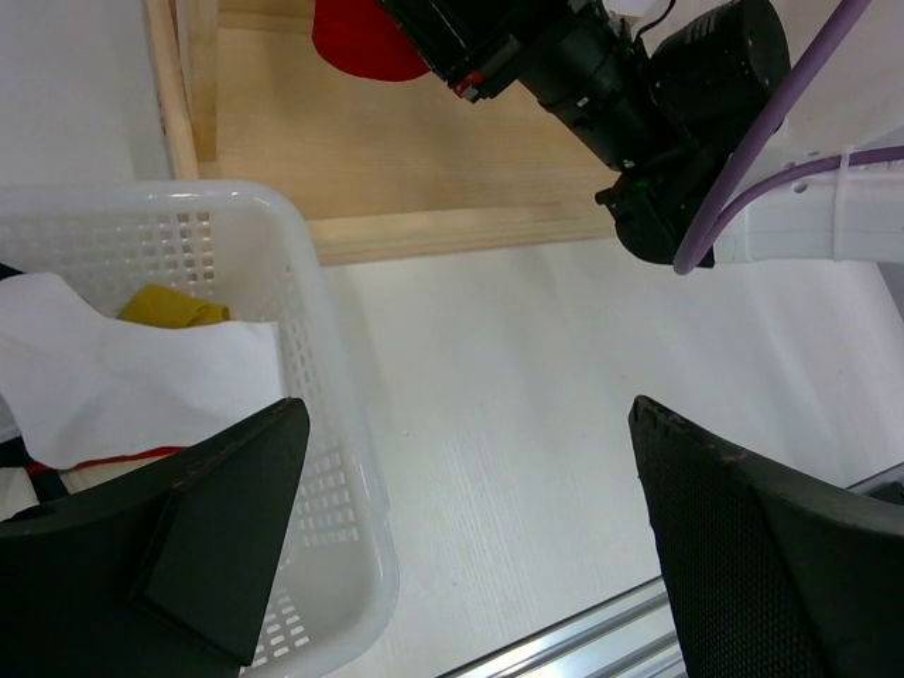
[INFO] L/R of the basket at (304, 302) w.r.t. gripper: left
